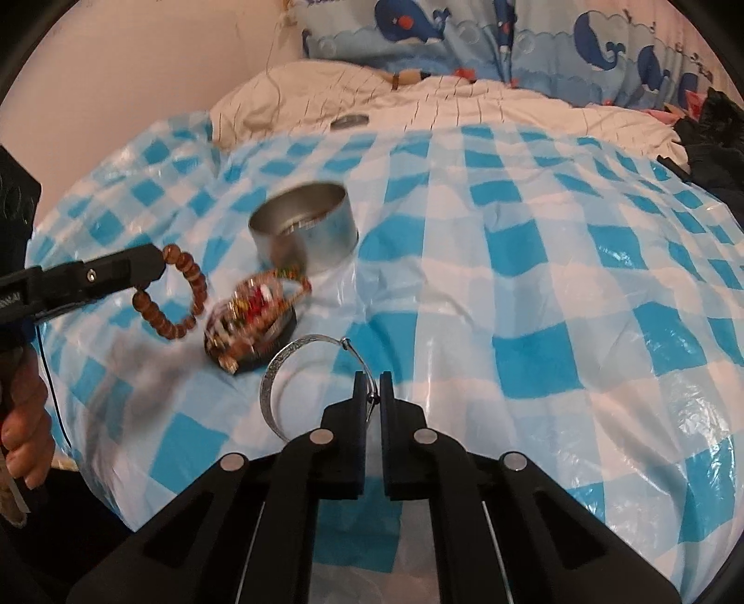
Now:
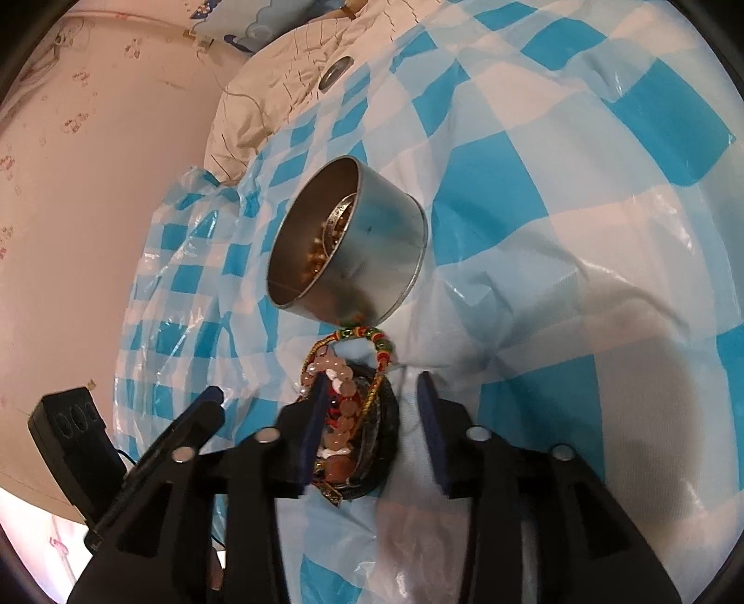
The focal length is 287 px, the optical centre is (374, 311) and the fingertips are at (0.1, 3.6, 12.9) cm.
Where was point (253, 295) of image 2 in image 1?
[207, 233]
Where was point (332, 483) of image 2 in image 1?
[233, 356]
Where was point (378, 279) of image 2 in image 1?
[319, 254]
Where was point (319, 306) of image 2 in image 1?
[276, 252]
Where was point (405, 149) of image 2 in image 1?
[366, 201]
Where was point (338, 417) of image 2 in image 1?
[256, 317]
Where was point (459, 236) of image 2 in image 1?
[374, 250]
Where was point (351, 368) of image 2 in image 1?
[281, 291]
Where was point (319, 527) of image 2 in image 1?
[203, 391]
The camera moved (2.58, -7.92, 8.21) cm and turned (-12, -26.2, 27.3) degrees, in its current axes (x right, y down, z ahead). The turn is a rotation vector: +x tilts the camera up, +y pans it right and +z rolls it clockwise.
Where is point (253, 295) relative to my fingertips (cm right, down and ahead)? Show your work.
Match in image 1: (207, 233)
Lens distortion: too large to triangulate
Depth by eye: about 29.2 cm
Right of the camera: about -13.1 cm
Down from the camera: about -1.8 cm
Offset = (right, down, depth) - fingertips = (-13.1, -1.8, 29.2) - (0.1, 3.6, 12.9) = (-13.2, -5.4, 16.3) cm
Would closing now pinch that exact spot? no
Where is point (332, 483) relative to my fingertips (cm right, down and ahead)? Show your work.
Match in image 1: (233, 356)
Lens distortion: too large to triangulate
Depth by eye: about 12.9 cm
Right of the camera: about -2.2 cm
Down from the camera: about 9.0 cm
Offset = (right, down, depth) - fingertips = (-2.2, 9.0, 12.9) - (0.1, 3.6, 12.9) = (-2.3, 5.4, 0.0) cm
Would closing now pinch that exact spot? no
